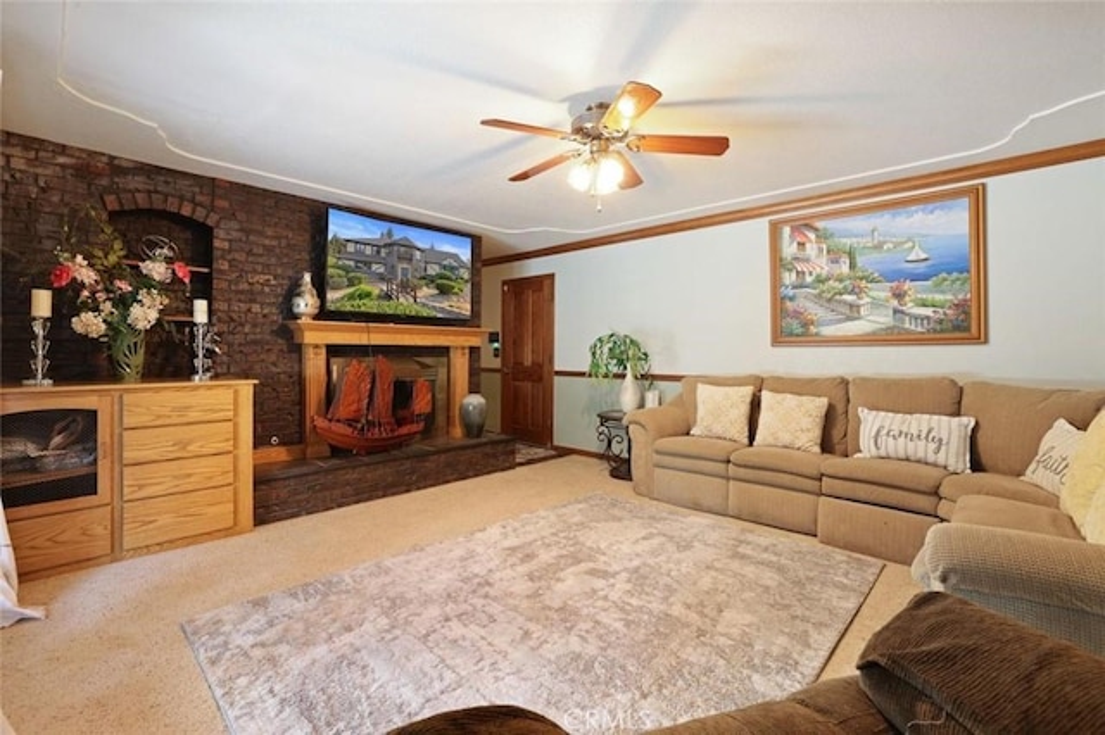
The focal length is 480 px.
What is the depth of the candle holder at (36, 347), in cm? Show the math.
Endpoints: (38, 317), (38, 386)
Physical size ≈ 37.8 cm
Apparent size = 386 − 317 = 69 px
Depth = focal length × physical size / apparent size = 480 × 37.8 / 69 = 263.0 cm
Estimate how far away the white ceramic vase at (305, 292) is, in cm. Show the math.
Endpoints: (305, 271), (305, 318)
Physical size ≈ 38.2 cm
Apparent size = 318 − 271 = 47 px
Depth = focal length × physical size / apparent size = 480 × 38.2 / 47 = 390.1 cm
